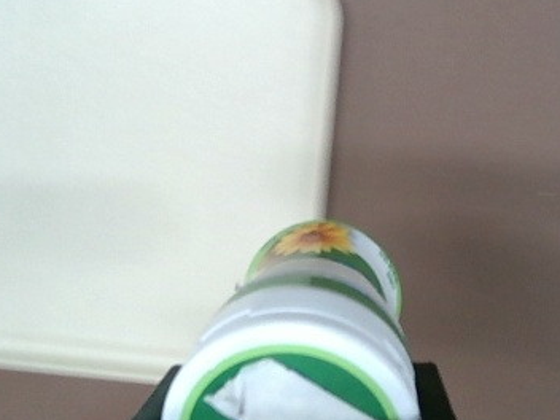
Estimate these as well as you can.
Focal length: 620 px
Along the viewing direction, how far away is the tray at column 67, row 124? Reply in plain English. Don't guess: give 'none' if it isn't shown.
Measured from the camera, the tray at column 67, row 124 is 0.376m away.
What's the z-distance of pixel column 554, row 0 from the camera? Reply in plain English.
The picture puts pixel column 554, row 0 at a depth of 0.325m.
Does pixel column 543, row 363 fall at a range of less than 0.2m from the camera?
no
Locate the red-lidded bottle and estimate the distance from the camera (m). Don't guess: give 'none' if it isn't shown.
none
